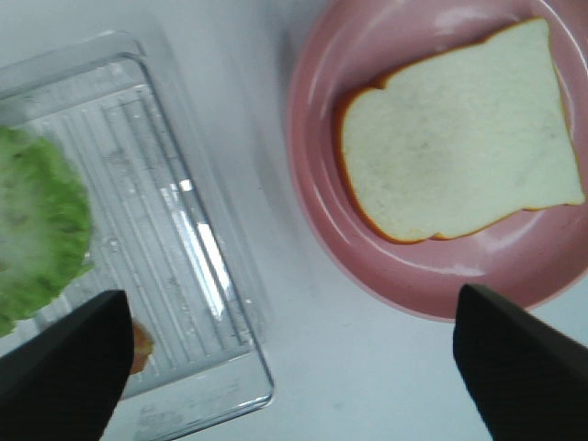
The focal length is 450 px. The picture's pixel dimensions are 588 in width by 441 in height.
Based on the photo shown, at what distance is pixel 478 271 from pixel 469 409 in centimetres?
9.8

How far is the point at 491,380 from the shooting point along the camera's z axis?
0.338ft

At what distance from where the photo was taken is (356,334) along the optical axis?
0.952 feet

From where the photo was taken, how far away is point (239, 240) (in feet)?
0.899

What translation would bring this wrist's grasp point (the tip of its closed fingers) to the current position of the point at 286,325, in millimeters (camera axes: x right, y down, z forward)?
(-4, 47, 164)

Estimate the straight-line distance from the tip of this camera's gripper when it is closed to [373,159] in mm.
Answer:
149

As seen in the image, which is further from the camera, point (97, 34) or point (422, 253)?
point (422, 253)

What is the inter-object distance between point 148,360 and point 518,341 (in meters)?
0.239

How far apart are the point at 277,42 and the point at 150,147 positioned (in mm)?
94

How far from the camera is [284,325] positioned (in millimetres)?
285

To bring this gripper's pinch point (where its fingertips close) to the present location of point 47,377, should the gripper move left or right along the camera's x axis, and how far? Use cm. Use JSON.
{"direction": "left", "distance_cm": 4.4}

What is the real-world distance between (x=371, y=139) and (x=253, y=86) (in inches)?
2.92

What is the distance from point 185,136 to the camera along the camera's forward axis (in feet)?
0.857

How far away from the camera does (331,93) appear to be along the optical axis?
0.259 m

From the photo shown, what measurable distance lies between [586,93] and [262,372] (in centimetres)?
25.9

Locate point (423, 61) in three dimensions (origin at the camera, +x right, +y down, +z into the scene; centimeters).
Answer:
(7.2, -7.6, 25.0)

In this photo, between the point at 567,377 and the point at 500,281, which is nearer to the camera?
the point at 567,377

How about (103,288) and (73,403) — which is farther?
(103,288)

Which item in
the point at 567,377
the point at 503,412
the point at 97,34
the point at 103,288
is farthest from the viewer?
the point at 103,288

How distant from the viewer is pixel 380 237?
26.6 cm

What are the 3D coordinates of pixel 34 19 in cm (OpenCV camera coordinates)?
(-13.8, -9.7, 24.4)

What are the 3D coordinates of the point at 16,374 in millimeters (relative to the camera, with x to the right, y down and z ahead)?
(-47, 30, 78)

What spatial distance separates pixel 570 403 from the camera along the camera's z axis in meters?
0.076

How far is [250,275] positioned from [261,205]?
0.144 feet

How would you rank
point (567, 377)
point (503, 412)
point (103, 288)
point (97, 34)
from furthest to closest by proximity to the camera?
1. point (103, 288)
2. point (97, 34)
3. point (503, 412)
4. point (567, 377)

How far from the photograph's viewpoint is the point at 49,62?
24.8 centimetres

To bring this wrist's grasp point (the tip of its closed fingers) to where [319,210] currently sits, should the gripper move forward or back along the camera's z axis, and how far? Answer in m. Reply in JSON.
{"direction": "forward", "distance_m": 0.139}
